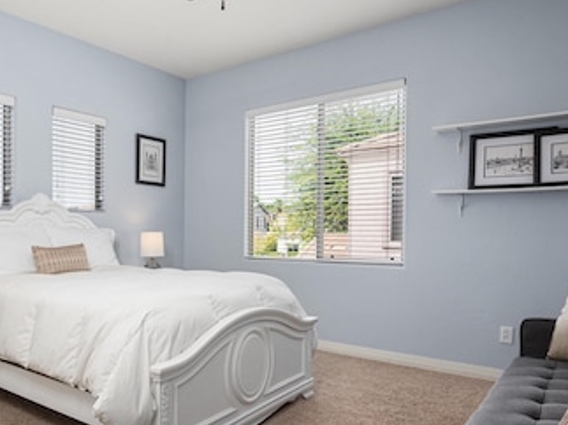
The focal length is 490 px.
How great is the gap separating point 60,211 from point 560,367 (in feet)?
11.2

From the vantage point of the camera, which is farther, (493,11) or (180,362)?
(493,11)

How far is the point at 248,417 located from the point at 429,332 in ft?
6.74

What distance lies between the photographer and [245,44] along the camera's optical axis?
15.0 ft

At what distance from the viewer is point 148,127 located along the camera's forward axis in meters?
4.91

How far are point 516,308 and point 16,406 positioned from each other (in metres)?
3.42

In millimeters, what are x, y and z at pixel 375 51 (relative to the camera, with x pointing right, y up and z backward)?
(712, 1337, -4399)

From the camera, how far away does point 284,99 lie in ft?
15.8

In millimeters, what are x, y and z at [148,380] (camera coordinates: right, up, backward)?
(-565, -702, -1925)

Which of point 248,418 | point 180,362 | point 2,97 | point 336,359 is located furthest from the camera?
point 336,359

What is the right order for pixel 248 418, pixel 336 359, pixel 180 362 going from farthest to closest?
pixel 336 359 → pixel 248 418 → pixel 180 362

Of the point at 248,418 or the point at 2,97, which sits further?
the point at 2,97

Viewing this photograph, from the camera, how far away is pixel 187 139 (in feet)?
17.7

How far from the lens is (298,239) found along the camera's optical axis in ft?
15.6

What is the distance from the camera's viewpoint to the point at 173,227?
5192 mm

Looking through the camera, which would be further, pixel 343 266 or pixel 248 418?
pixel 343 266

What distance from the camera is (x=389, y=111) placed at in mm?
4387

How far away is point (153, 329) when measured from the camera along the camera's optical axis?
1995mm

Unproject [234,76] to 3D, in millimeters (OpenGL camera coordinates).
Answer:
(-541, 1405, -5106)

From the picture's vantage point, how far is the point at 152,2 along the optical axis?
3.60 m

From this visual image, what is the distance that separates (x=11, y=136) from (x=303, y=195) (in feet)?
8.70

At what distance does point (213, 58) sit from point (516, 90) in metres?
2.57

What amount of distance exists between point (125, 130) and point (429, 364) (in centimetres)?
338
